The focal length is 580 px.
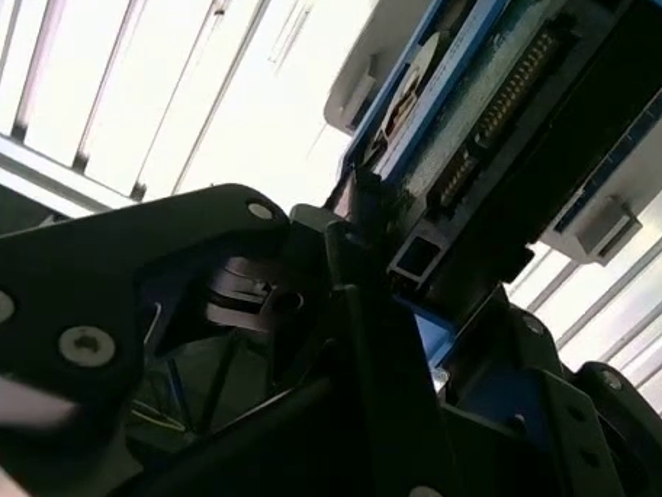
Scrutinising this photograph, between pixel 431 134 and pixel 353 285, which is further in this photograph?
pixel 431 134

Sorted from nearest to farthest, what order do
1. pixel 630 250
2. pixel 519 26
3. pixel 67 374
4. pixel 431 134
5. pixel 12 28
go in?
pixel 67 374 < pixel 519 26 < pixel 431 134 < pixel 12 28 < pixel 630 250

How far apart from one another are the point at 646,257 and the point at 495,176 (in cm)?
33.0

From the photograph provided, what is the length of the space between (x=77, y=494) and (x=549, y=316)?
0.399 meters

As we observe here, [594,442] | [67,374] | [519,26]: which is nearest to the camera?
[67,374]

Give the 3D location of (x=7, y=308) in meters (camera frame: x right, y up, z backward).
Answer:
(-0.039, -0.007, -0.072)

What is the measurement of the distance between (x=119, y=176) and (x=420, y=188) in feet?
1.013

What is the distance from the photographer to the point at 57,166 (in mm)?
387

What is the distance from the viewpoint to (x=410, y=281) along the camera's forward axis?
12.4 cm

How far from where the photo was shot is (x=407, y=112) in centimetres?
16.8

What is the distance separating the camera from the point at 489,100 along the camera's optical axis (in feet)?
0.358

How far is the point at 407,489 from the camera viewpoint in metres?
0.067

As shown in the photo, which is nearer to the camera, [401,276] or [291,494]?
[291,494]

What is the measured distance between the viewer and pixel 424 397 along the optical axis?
83 millimetres

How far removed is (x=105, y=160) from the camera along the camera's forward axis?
1.259 ft

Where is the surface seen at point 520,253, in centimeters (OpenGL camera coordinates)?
(4.0, -0.1, -11.8)

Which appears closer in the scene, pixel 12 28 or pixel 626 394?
pixel 626 394

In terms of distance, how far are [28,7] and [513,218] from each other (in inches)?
13.05

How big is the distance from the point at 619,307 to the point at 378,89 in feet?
0.787

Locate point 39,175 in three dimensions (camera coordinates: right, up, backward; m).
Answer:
(-0.193, 0.049, -0.398)

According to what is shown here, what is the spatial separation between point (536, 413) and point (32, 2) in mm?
356

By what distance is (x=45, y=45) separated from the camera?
34.9 cm

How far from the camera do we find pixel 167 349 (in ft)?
0.344
